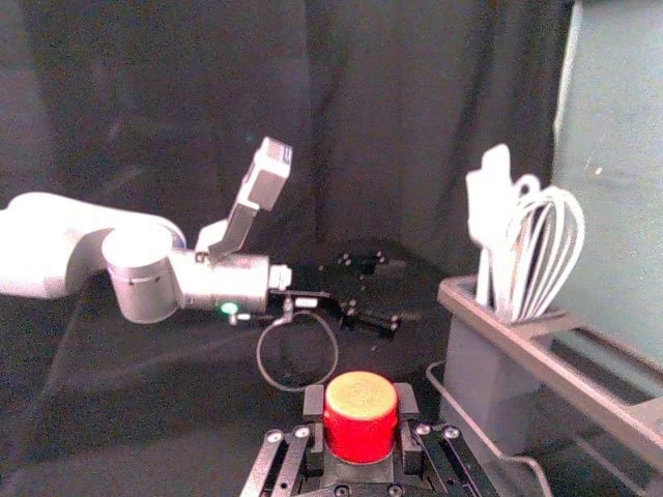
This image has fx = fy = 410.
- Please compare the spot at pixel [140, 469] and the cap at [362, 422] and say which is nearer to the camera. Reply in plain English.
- Of the spot at pixel [140, 469] and the cap at [362, 422], the camera is closer to the cap at [362, 422].
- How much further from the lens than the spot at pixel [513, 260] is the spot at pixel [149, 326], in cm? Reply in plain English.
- In this image, the spot at pixel [149, 326] is behind the spot at pixel [513, 260] by roughly 26.3 centimeters.
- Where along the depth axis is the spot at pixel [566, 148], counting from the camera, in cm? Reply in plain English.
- In camera coordinates, the spot at pixel [566, 148] has a depth of 83.3 centimeters.
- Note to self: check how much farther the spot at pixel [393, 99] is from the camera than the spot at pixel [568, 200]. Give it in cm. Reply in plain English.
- The spot at pixel [393, 99] is farther from the camera than the spot at pixel [568, 200] by 57.0 centimeters.
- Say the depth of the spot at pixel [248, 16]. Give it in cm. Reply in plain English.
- Along the camera's viewing axis, the spot at pixel [248, 16] is 67.3 centimeters out.
